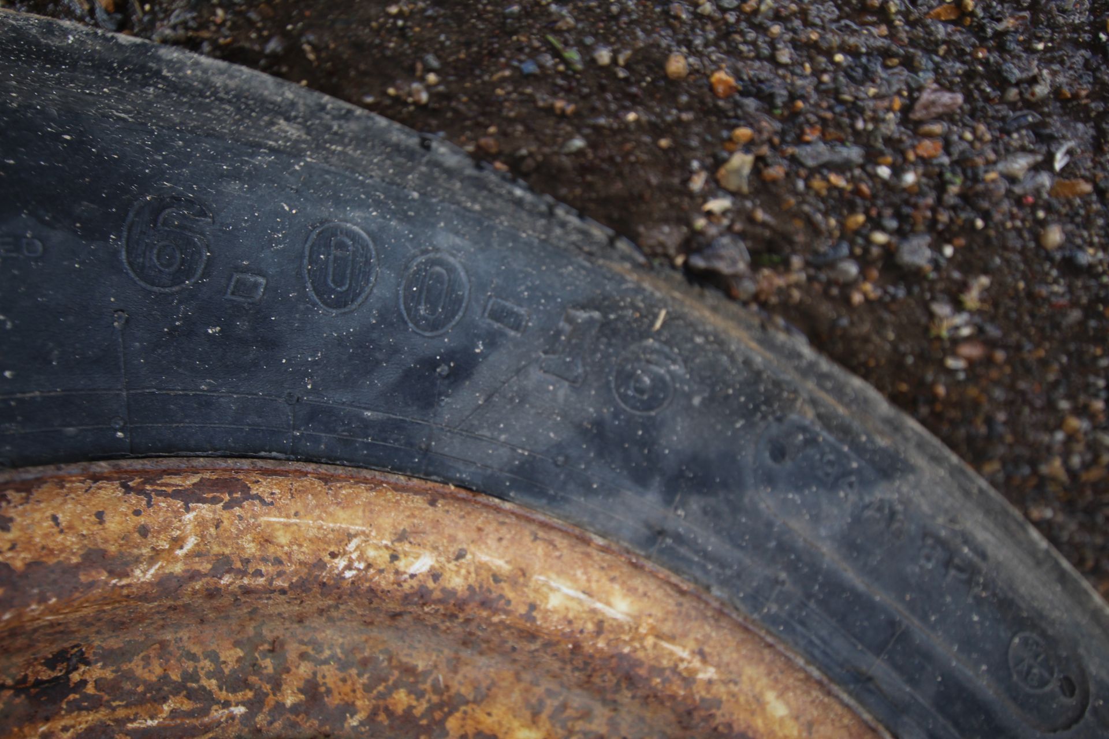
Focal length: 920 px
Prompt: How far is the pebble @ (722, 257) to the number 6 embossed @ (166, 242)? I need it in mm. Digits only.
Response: 165

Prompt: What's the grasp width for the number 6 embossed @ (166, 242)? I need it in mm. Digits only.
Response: 22

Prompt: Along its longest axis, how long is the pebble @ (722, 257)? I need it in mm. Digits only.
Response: 20

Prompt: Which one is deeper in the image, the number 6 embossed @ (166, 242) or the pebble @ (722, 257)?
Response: pebble

